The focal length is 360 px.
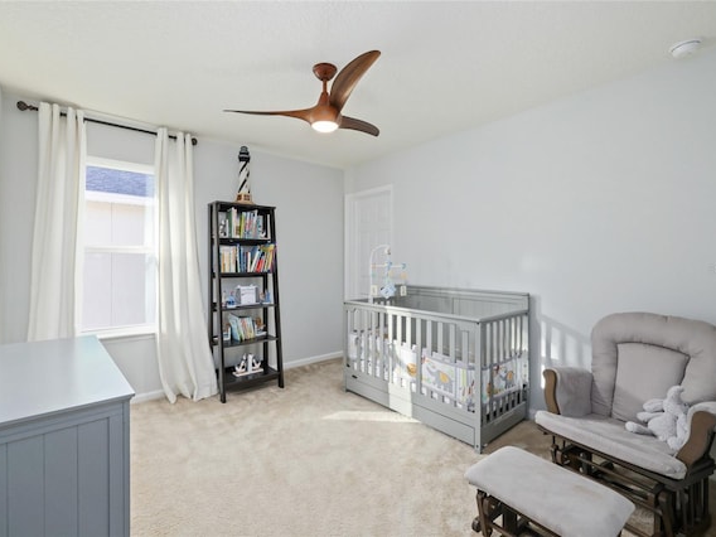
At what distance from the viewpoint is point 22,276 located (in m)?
2.62

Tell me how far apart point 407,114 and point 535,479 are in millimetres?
2612

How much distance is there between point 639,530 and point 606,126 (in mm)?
2345

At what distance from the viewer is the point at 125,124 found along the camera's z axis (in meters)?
3.02

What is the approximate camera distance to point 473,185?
3.28 m

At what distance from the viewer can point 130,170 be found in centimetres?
313

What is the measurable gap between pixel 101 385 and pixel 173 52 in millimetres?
1830

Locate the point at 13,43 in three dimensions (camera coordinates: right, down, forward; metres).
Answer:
(-1.90, -1.24, 1.93)

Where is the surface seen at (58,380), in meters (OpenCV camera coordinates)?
(-1.14, 0.43, 1.34)

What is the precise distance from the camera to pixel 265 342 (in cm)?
370

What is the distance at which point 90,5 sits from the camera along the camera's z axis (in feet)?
5.44

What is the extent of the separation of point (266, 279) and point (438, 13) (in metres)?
2.84

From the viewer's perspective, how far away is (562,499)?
132 centimetres

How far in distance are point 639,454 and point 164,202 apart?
3625 millimetres

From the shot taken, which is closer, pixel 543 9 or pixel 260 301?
pixel 543 9

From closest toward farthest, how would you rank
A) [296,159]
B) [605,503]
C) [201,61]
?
[605,503], [201,61], [296,159]

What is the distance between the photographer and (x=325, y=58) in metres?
2.11

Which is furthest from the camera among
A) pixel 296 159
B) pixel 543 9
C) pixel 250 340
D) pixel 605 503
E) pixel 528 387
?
pixel 296 159

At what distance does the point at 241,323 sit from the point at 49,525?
245 cm

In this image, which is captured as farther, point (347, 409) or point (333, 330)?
point (333, 330)

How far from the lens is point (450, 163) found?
3.46 meters

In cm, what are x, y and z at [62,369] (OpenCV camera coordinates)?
(-124, 43, 147)

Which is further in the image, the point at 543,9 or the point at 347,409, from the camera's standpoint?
the point at 347,409
